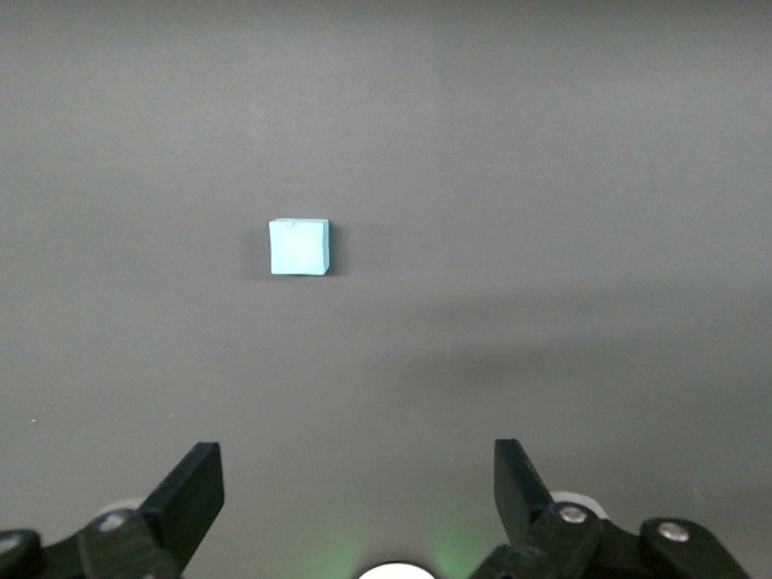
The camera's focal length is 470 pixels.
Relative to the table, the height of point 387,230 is 0 cm.
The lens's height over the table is 58 cm.
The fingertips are 44 cm off the table.
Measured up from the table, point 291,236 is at 6 cm.
